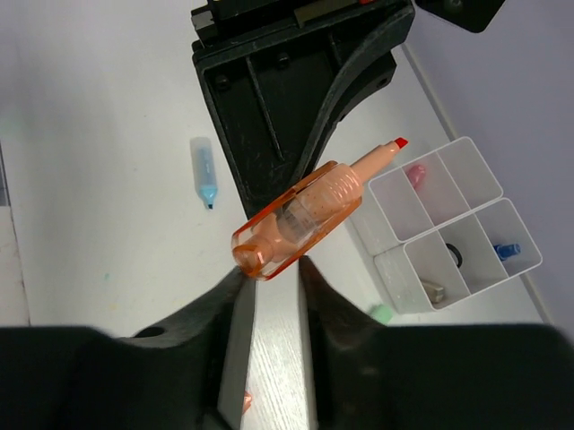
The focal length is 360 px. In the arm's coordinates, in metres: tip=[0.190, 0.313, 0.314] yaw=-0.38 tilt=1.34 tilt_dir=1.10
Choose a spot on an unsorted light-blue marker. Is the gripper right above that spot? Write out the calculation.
Unsorted light-blue marker: at (206, 175)
Where the gripper would land: (276, 263)
Gap right in the picture ≈ -0.006 m
Gap up in the picture ≈ 0.201 m
Picture right, in the arm's axes = (cos(yaw), sin(yaw)) = (cos(-0.38), sin(-0.38)) = (0.929, -0.371)
Picture up, in the arm's axes = (-sin(yaw), cos(yaw)) = (0.371, 0.929)
Move = gap right × picture right + gap up × picture up = -0.006 × (0.929, -0.371) + 0.201 × (0.371, 0.929) = (0.069, 0.189) m
Goal = tip + move = (0.190, 0.313) + (0.069, 0.189) = (0.259, 0.502) m
Distance to move = √(0.069² + 0.189²) = 0.201 m
Lined up (within 0.02 m)? 0.201 ≥ 0.02, so no
